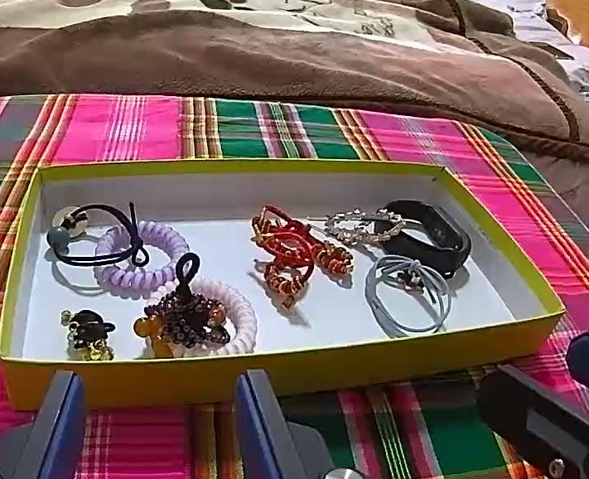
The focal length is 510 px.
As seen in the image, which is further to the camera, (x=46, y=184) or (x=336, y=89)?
(x=336, y=89)

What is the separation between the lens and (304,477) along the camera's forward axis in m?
0.08

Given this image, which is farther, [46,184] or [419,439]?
[46,184]

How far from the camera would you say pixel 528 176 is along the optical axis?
46.6 cm

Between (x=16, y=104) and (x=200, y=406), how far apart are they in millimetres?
349

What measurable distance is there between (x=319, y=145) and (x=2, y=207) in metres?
0.25

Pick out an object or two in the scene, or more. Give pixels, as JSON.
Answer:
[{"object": "black band", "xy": [438, 244]}, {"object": "yellow tray", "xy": [278, 378]}]

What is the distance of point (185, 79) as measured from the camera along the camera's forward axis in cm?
72.7

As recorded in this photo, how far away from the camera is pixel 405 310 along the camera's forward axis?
0.27 meters

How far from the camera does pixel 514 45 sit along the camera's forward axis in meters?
1.24

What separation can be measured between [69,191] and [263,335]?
0.475 feet

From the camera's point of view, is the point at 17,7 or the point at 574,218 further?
the point at 17,7

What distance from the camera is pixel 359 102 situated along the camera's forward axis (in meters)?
0.79

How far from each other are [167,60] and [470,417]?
0.69 meters

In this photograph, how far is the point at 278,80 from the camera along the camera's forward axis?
0.77 meters

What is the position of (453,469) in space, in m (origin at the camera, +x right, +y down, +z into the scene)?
(0.075, 0.098, 0.202)

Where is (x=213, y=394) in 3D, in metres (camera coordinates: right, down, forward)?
(-0.031, 0.063, 0.199)

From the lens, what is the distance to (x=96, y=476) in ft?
0.55
